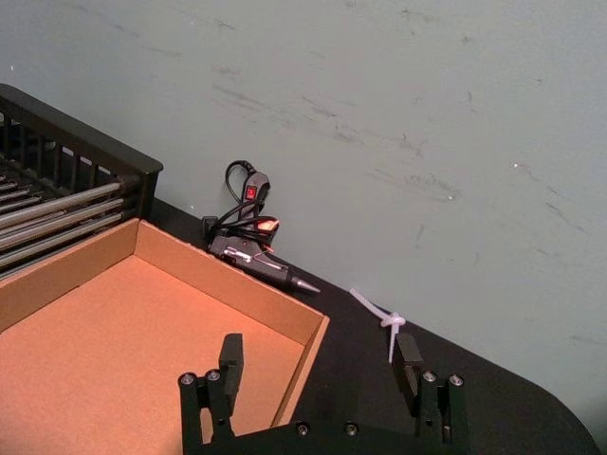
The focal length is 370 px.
Which one is closer to the lens, the spot at pixel column 536, row 136 or the spot at pixel column 49, row 317, in this image?
The spot at pixel column 49, row 317, by the look of it.

Taking depth into account, what's the distance between the spot at pixel column 202, row 359 and the spot at pixel column 341, row 79?
Around 27.8 centimeters, point to point.

Checking: how far is the spot at pixel column 312, row 140 from my camera right now?
I'd say 38.2 centimeters.

Which one is less deep in the scene, the spot at pixel column 139, row 106 or the spot at pixel column 341, row 79?
It looks like the spot at pixel column 341, row 79 is nearer.

In terms of distance from the camera, does the spot at pixel column 52, row 146 exceed the spot at pixel column 202, row 359?
yes

Estimate how far the spot at pixel column 312, row 140 lies from the spot at pixel column 52, row 146 in the physical scene.
It's about 26.6 centimeters.

